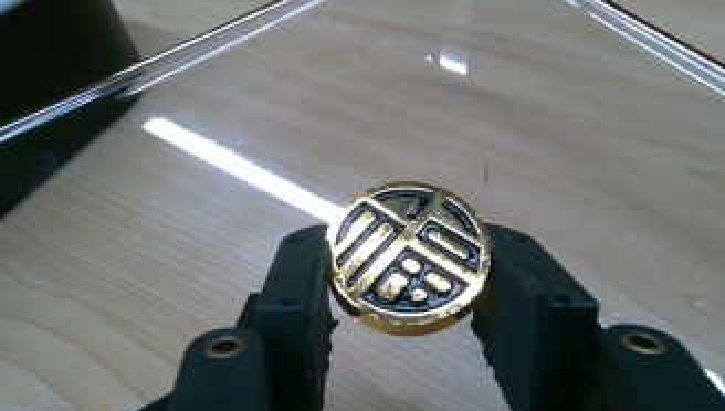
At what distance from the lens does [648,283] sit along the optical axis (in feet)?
0.499

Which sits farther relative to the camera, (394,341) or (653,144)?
(653,144)

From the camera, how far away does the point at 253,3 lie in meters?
0.290

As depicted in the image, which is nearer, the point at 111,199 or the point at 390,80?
the point at 111,199

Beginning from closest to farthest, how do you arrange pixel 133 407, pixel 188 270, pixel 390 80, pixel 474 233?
pixel 474 233 < pixel 133 407 < pixel 188 270 < pixel 390 80

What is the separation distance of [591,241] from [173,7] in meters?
0.270

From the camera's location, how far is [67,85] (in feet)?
0.669

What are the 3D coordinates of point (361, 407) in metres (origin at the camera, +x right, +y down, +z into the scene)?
(0.000, 0.058, 0.136)

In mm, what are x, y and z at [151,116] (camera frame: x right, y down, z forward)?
(-101, -43, 231)

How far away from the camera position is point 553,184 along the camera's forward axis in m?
0.181

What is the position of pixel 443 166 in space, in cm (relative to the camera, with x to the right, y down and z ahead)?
(3.2, -1.5, 19.1)

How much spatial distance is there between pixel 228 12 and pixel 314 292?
25.6 cm

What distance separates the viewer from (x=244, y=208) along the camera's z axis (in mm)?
187

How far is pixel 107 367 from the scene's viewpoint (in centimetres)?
15.0

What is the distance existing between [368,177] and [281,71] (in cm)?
8.7

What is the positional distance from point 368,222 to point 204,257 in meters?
0.098

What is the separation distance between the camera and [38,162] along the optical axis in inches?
7.97

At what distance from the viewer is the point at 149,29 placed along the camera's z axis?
28.3cm

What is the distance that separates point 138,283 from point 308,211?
6.6cm

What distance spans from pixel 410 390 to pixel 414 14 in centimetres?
20.3

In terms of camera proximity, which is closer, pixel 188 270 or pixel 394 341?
pixel 394 341

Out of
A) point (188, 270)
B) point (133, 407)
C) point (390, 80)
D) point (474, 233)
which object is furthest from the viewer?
point (390, 80)

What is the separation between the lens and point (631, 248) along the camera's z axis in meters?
0.161
